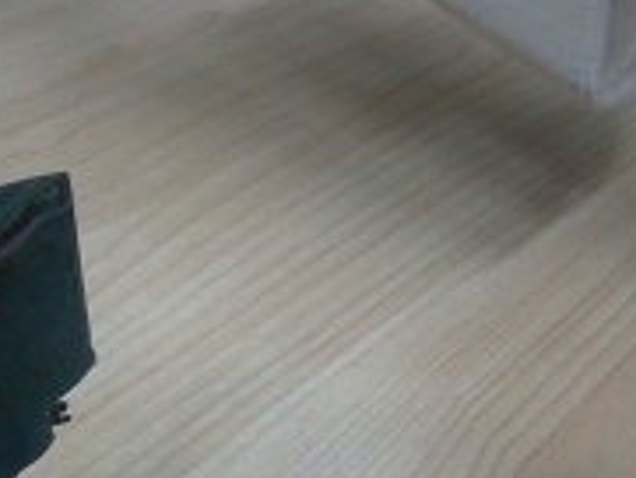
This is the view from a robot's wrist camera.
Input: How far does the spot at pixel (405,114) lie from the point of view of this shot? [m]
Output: 0.244
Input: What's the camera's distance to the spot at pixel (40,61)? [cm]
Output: 28.5
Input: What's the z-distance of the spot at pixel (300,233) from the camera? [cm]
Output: 20.3
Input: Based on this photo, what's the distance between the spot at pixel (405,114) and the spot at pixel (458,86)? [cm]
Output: 2.6
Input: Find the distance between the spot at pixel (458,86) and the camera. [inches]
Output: 10.1
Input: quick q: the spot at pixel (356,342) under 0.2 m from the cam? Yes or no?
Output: yes
